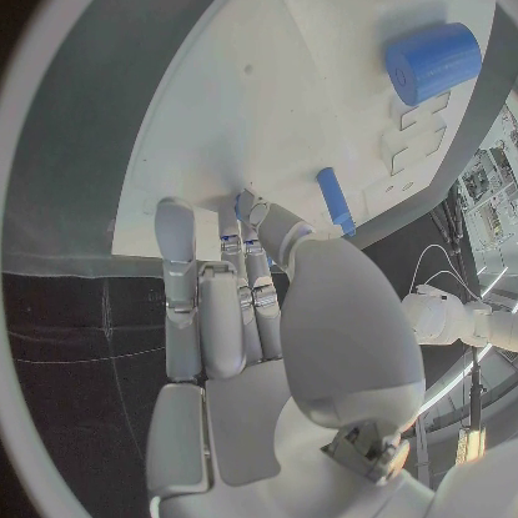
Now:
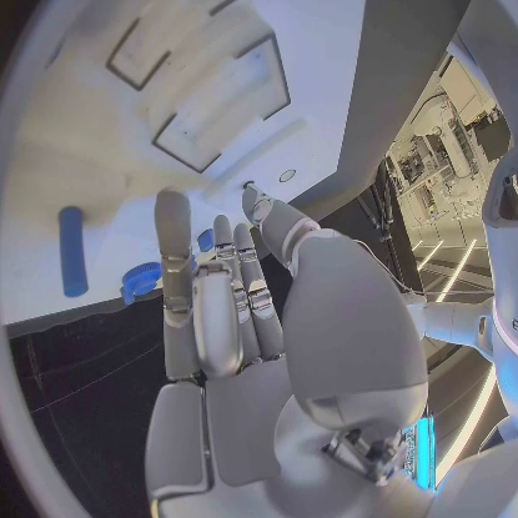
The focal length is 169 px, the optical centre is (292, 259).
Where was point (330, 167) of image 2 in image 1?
[426, 183]
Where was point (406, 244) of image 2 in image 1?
[472, 264]
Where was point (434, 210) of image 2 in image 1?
[500, 232]
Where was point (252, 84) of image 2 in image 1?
[429, 141]
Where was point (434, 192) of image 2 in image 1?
[500, 212]
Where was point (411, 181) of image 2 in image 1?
[476, 199]
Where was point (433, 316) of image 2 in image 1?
[496, 324]
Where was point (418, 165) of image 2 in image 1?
[483, 181]
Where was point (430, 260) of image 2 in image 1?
[492, 289]
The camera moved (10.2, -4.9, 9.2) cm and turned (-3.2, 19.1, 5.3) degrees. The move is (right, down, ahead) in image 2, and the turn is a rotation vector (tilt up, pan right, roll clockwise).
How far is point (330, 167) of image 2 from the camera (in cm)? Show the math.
In image 1: (426, 183)
Lens distortion: too large to triangulate
Depth ≈ 25.0 cm
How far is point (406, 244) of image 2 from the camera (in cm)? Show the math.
In image 1: (472, 264)
Lens distortion: too large to triangulate
Depth ≈ 126.5 cm
